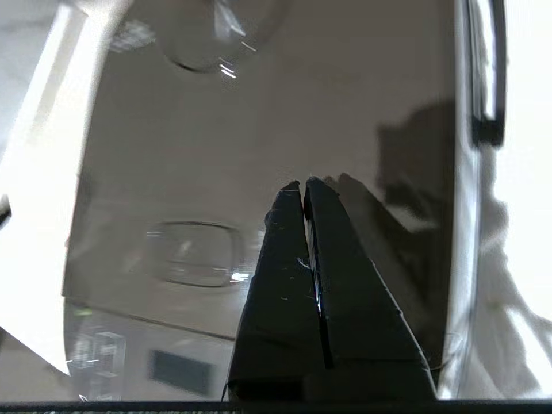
Which sits in front relative to the camera, the spot at (381,88) or the spot at (141,111)?
The spot at (381,88).
Estimate how far from the lens the spot at (316,63) is.
20.4 cm.
how far away is the spot at (217,122) from the camera in this shot
21.7 cm.
I'm wondering how far the spot at (177,233) is from the spot at (163,376).
7.6 cm.
Give me the direct distance from the spot at (354,30) to the spot at (381,88).
3.8 cm.
